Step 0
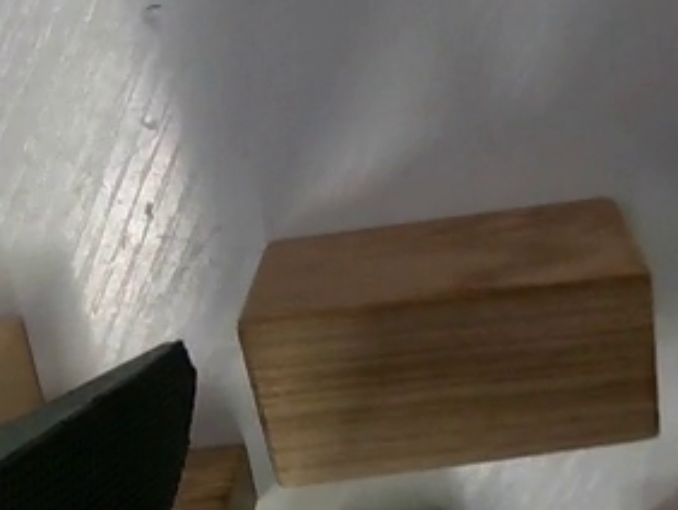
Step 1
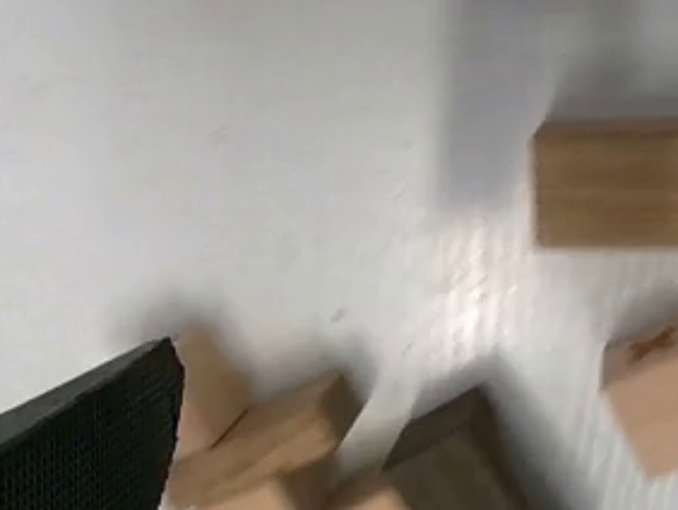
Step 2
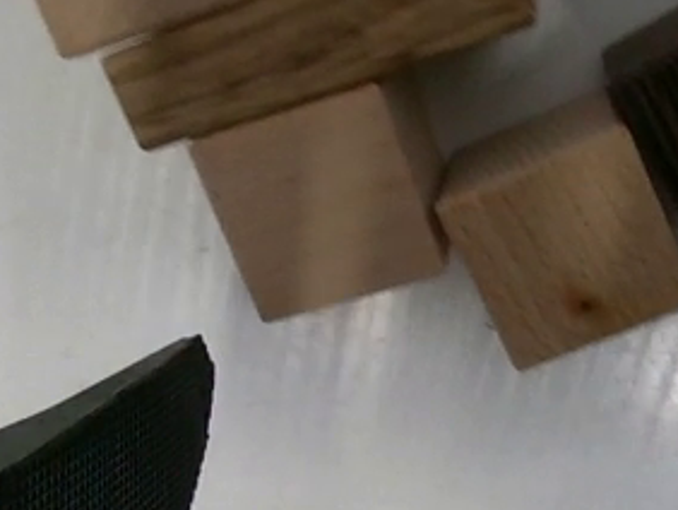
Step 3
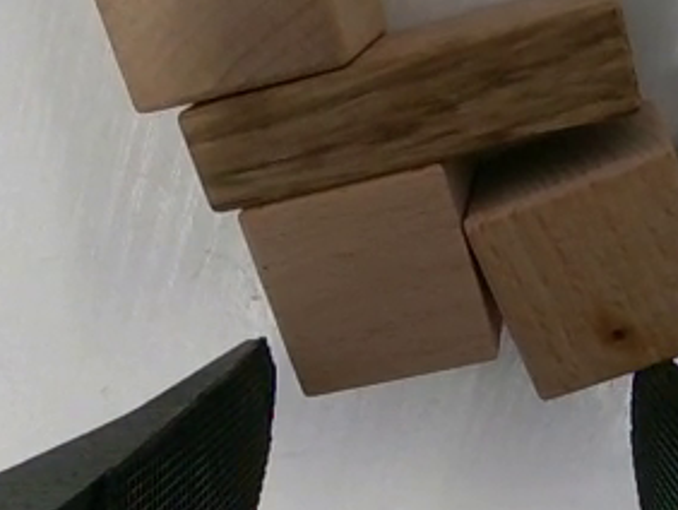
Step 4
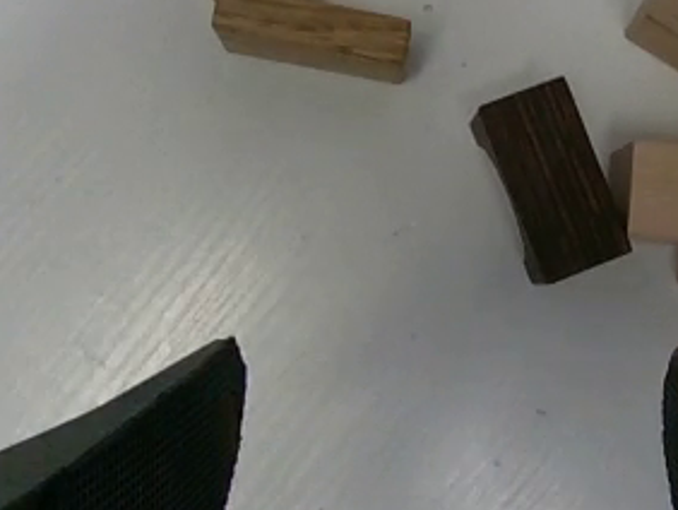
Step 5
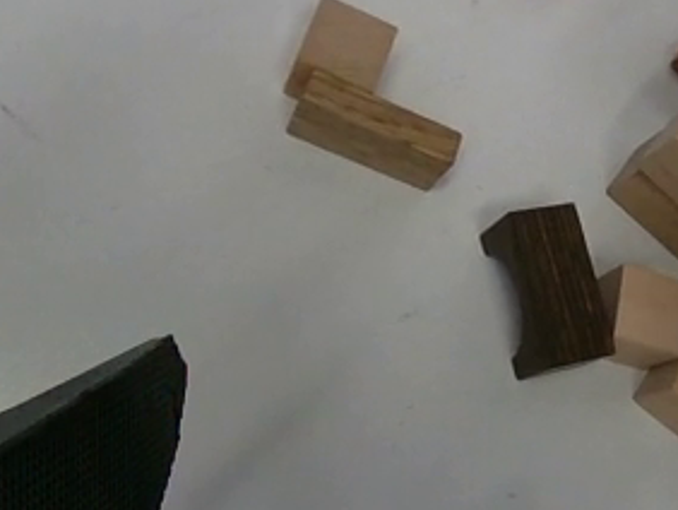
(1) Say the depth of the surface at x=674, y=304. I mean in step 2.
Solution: 13.1 cm.
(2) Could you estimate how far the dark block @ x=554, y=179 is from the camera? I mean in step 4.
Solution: 28.7 cm.
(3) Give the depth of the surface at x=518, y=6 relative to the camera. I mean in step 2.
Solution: 12.1 cm.
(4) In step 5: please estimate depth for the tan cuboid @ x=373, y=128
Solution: 33.8 cm.
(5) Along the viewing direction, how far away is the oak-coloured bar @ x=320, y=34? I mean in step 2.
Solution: 12.8 cm.
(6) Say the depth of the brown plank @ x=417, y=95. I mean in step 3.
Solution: 11.9 cm.
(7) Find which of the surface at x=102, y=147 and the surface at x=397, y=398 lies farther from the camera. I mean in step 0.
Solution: The surface at x=102, y=147.
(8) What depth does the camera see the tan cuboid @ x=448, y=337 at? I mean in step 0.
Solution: 13.3 cm.
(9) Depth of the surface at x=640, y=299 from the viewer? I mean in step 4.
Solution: 31.3 cm.
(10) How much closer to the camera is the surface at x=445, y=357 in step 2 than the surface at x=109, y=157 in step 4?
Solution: 14.6 cm.
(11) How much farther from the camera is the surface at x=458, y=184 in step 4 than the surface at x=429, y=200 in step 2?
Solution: 17.8 cm.
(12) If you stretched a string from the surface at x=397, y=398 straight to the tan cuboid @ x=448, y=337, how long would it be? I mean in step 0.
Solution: 1.2 cm.
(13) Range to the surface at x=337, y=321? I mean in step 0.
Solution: 13.4 cm.
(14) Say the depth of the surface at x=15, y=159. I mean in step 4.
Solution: 32.2 cm.
